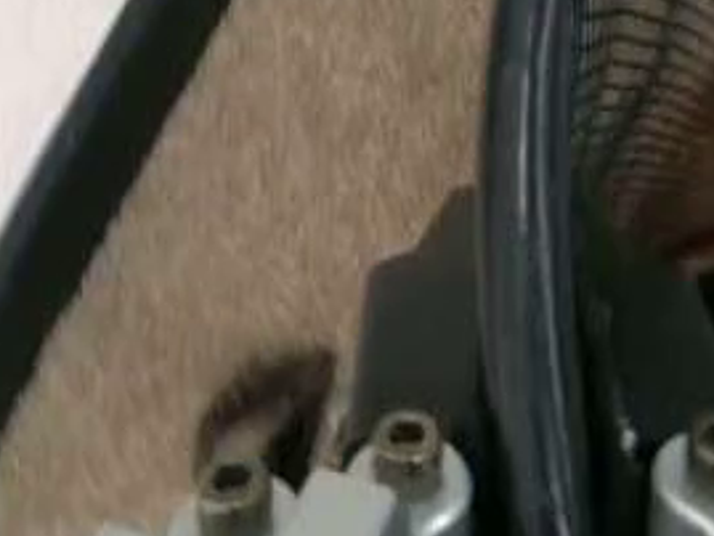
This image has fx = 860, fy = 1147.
What's the distance to the point at [224, 407] from the camera position?
[A] 55.4 centimeters
[B] 36.3 centimeters
[C] 23.8 centimeters
[D] 15.6 centimeters
B
Give me the depth of the point at [139, 160].
[A] 38.7 centimeters
[B] 80.3 centimeters
[C] 345.3 centimeters
[D] 166.5 centimeters
A
Quick one: depth of the point at [298, 274]?
[A] 25.6 centimeters
[B] 37.2 centimeters
B
The point at [341, 6] or the point at [57, 30]: which one is farther away from the camera?
[A] the point at [341, 6]
[B] the point at [57, 30]
A
how about the point at [67, 364], is it farther than 17 centimeters from the camera
[A] No
[B] Yes
B
What's the camera depth reading for the point at [171, 25]?
[A] 24.6 centimeters
[B] 37.1 centimeters
B
What distance is there between the point at [224, 407] and the point at [171, 25]?
[A] 22.1 centimeters
[B] 6.8 centimeters
[C] 12.3 centimeters
C
